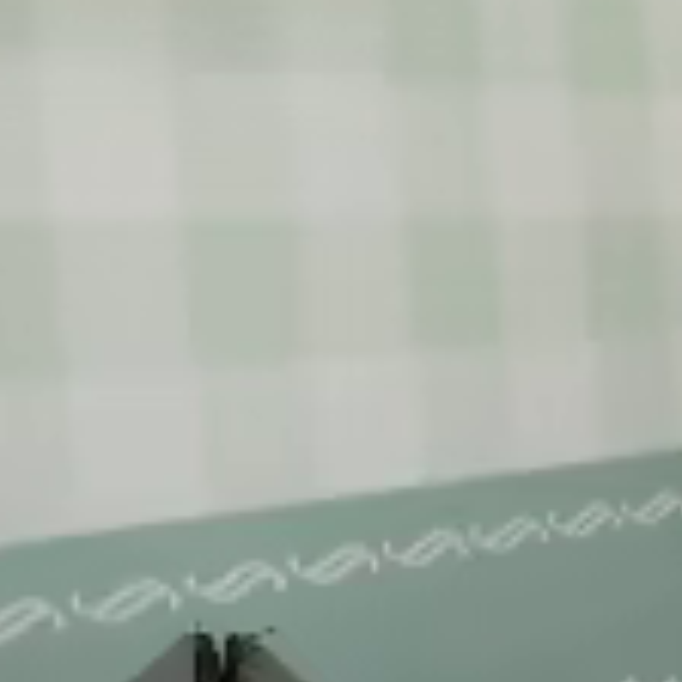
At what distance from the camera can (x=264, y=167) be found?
41.1cm

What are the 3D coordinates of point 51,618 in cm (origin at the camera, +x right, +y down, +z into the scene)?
(-7.2, 6.9, 35.7)

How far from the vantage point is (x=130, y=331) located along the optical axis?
0.379 metres

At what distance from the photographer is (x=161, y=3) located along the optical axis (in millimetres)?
395

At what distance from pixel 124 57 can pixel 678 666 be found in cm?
27.2

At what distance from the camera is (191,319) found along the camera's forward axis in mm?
391

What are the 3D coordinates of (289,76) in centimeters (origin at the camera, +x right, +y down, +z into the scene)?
(-1.5, -7.4, 41.9)

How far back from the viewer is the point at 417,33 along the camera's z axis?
0.450m

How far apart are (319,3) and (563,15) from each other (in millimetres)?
100

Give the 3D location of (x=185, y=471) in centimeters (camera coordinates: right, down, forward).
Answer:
(-4.1, 3.5, 38.5)

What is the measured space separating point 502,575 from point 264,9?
0.182m

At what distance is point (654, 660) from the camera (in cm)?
48.7

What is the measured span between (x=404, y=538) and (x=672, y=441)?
12.3cm

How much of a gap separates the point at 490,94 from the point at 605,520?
0.464 feet

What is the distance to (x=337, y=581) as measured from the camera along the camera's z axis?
0.411m

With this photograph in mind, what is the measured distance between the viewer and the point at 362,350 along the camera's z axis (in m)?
0.426

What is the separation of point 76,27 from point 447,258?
13.5 cm

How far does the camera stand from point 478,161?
0.460 meters
